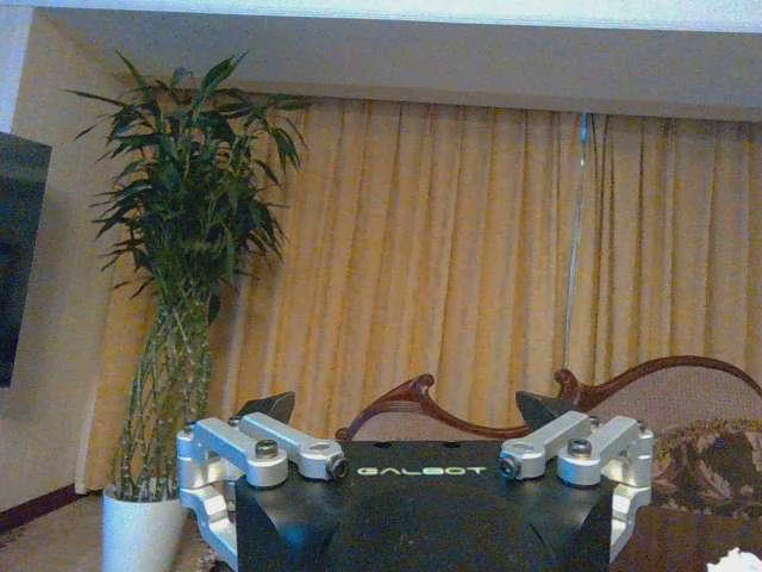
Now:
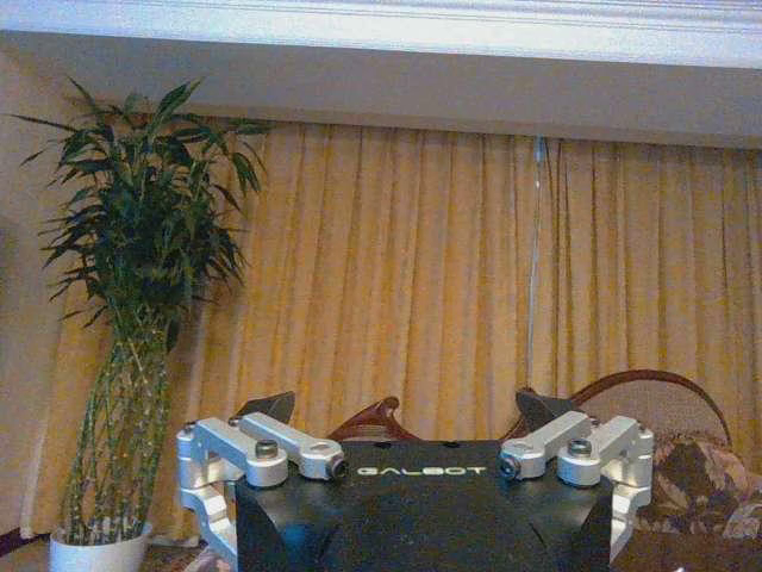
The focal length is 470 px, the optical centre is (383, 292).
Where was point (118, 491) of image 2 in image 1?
[164, 454]
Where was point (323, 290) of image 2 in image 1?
[360, 266]
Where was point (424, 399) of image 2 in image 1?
[458, 378]
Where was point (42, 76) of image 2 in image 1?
[92, 53]
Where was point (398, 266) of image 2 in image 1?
[435, 244]
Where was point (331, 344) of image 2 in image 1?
[367, 321]
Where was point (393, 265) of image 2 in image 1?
[430, 243]
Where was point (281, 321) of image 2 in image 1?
[318, 296]
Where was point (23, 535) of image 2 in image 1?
[77, 490]
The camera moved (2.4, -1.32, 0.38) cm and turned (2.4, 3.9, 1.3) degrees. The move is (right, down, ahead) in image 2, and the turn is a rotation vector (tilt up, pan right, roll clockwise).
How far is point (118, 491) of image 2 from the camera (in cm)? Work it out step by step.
Match in image 1: (164, 454)
Lens distortion: small
With the camera's turn undone = (164, 454) rotated by (-2.4, -3.9, -1.3) degrees = (124, 488)
Shift in x = 124 - 118 = 6 px, too small to triangulate
Estimated depth ≈ 186.4 cm
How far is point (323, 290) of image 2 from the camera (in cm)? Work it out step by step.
Match in image 1: (360, 266)
Lens distortion: small
With the camera's turn undone = (360, 266) rotated by (-2.4, -3.9, -1.3) degrees = (327, 287)
Shift in x = 327 - 323 = 4 px, too small to triangulate
Estimated depth ≈ 251.7 cm
